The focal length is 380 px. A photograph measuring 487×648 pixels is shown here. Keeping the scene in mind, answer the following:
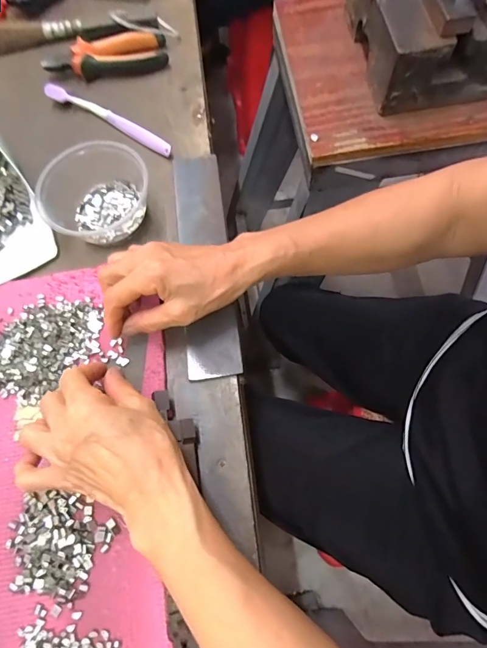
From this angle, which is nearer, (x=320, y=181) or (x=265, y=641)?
(x=265, y=641)

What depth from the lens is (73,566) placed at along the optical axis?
0.951 ft

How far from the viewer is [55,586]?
286mm

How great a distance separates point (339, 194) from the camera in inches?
21.02

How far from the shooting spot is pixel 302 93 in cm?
50.1

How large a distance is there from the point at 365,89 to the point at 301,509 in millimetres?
521

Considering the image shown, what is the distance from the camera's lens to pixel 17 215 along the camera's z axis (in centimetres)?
40.4

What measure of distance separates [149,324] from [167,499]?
13.8 centimetres

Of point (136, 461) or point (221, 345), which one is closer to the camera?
point (136, 461)

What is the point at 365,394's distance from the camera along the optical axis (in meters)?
0.575

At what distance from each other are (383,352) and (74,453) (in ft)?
1.447

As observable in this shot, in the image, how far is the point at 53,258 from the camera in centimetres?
39.7

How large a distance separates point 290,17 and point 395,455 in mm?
608

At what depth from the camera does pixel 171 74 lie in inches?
18.72

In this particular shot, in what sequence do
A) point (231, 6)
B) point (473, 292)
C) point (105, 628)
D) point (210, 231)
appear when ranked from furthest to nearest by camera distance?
point (231, 6)
point (473, 292)
point (210, 231)
point (105, 628)

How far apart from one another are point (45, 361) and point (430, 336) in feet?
1.553

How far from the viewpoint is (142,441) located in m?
0.255

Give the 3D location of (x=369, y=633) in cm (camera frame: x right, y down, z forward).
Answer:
(26.8, 66.2, 81.7)

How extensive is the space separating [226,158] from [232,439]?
3.973 feet

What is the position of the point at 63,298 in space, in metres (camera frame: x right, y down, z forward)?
(-0.174, -0.025, 0.369)

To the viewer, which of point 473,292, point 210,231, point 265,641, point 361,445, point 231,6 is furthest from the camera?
point 231,6

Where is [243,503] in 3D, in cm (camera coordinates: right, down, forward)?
(0.0, 14.7, 31.3)

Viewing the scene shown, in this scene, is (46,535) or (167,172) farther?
(167,172)
